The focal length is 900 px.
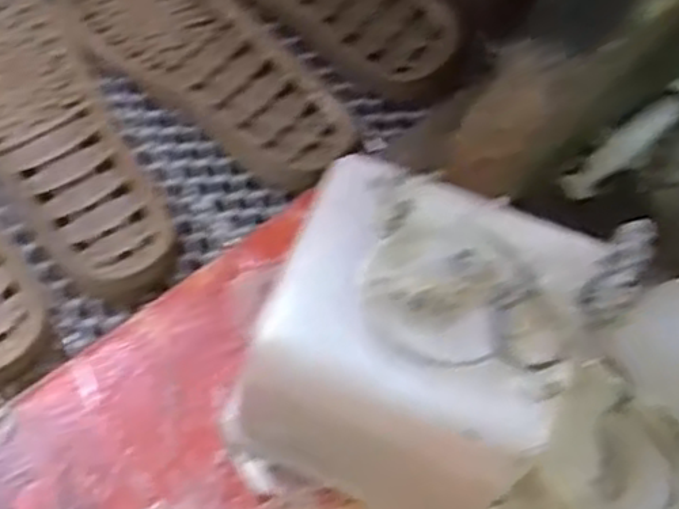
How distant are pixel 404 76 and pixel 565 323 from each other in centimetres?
27.6

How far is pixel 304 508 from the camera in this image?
0.446 m

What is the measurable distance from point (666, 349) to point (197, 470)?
0.811 ft

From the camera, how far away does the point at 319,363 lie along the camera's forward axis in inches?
14.19

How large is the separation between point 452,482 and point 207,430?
0.129m

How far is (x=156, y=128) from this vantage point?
577 millimetres

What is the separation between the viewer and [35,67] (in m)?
0.567

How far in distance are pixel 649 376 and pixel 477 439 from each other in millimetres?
199

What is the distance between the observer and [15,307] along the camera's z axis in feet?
1.587

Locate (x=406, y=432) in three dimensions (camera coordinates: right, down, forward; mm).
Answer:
(24, 70, 366)

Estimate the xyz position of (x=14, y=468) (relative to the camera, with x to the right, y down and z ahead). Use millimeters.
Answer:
(-158, 105, 415)

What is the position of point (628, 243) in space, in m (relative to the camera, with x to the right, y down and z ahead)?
(0.100, -0.003, 0.365)

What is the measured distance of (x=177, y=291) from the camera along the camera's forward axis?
47.8 cm

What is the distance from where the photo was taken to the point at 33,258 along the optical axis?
0.517 meters

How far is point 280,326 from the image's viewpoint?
1.191 feet

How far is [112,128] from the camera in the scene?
0.564 m

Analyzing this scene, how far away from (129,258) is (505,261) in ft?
0.737

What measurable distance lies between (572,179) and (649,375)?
0.113 metres
